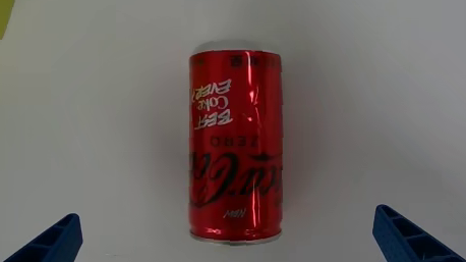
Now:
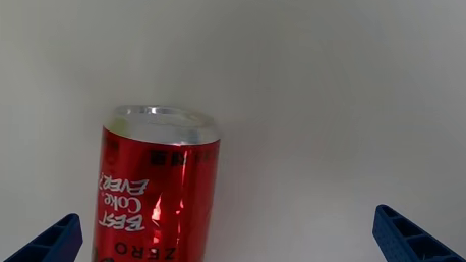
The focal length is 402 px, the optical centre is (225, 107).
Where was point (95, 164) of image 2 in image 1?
[182, 118]
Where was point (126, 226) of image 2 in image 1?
[218, 121]
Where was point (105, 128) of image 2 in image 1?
[192, 56]
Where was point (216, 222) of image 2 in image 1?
[289, 145]
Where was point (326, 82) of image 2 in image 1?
[358, 7]
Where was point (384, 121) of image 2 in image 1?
[413, 27]
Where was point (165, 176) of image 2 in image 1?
[243, 75]
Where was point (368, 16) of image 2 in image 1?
out of view
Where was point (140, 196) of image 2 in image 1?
[227, 93]
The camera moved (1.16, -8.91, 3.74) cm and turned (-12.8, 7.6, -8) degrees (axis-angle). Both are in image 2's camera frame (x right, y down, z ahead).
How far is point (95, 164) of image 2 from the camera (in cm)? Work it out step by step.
Match in image 1: (182, 118)
Lens distortion: small
With the camera's turn undone = (182, 118) rotated by (12.8, -7.6, 8) degrees = (131, 16)
Parallax in y = 16 − 164 = -148 px
Pixels from centre = 16 − 107 = -91 px
Depth = (focal length × move down − pixels from centre × move ahead) / parallax = (402 × (-8.91) − (-91) × 3.74) / (-148) = (-3581.82 − (-340.34)) / (-148) = -3241.48 / (-148) = 21.9 cm
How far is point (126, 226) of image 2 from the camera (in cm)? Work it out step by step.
Match in image 1: (218, 121)
Lens distortion: small
With the camera's turn undone = (218, 121) rotated by (12.8, -7.6, 8) degrees = (168, 25)
Parallax in y = 25 − 226 = -201 px
Pixels from centre = 25 − 107 = -82 px
Depth = (focal length × move down − pixels from centre × move ahead) / parallax = (402 × (-8.91) − (-82) × 3.74) / (-201) = (-3581.82 − (-306.68)) / (-201) = -3275.14 / (-201) = 16.3 cm
